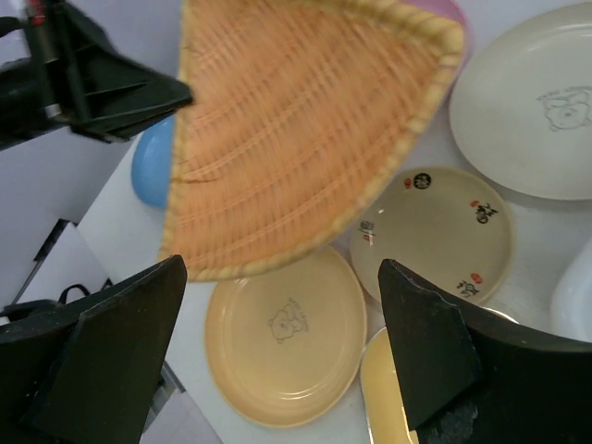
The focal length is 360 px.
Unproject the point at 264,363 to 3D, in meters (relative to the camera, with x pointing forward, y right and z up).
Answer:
(0.402, -0.036, -0.152)

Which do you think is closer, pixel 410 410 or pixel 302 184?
pixel 410 410

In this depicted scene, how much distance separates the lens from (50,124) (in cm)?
30.1

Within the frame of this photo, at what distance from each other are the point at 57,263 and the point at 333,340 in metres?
0.569

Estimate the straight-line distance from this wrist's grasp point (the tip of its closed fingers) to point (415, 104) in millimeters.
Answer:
102

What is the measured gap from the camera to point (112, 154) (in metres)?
0.700

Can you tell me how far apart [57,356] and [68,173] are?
0.714 meters

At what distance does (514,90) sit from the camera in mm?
363

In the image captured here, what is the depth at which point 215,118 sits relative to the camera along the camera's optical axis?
0.286m

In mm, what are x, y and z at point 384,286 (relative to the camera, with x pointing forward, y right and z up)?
(145, 35, -24)

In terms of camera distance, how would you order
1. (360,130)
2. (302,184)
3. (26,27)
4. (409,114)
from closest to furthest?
(409,114) < (360,130) < (302,184) < (26,27)

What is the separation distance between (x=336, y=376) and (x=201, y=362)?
0.183 metres

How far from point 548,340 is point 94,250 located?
0.688 meters

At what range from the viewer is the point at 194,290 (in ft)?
1.605

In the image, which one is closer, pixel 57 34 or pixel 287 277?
pixel 57 34

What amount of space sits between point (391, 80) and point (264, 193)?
0.353 ft

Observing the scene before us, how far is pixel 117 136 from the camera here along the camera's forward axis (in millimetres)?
312

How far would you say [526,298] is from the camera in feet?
1.005

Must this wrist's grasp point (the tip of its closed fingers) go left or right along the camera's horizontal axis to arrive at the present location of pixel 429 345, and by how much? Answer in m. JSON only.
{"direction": "right", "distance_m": 0.042}

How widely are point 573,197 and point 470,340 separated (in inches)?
12.17

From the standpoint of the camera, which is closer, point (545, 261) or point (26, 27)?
point (26, 27)

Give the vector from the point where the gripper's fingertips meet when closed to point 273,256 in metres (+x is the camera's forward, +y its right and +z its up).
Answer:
(0.066, -0.007, -0.001)

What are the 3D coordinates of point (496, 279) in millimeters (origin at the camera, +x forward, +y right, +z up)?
(311, 173, -45)

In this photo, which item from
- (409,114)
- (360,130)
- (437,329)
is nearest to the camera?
(437,329)

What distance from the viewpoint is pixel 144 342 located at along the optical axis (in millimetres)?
112

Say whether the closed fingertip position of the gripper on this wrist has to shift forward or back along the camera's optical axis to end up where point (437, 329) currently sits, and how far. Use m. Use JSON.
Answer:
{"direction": "back", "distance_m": 0.058}

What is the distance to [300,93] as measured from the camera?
9.87 inches
